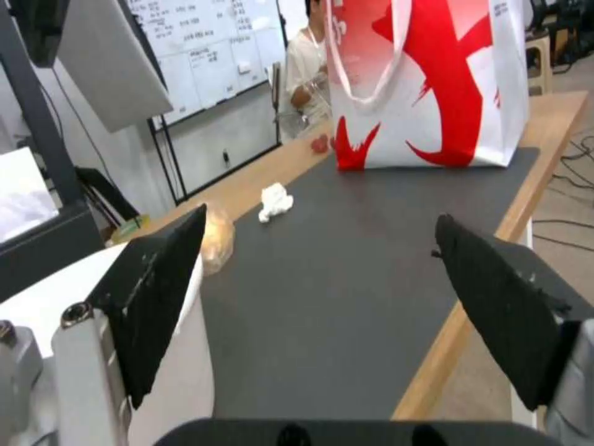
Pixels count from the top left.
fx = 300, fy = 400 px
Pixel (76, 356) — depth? about 6.3 cm
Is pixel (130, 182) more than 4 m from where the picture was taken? no
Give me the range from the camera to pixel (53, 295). about 29.6 cm
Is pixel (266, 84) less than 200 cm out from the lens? no
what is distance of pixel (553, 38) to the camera about 342.0 cm
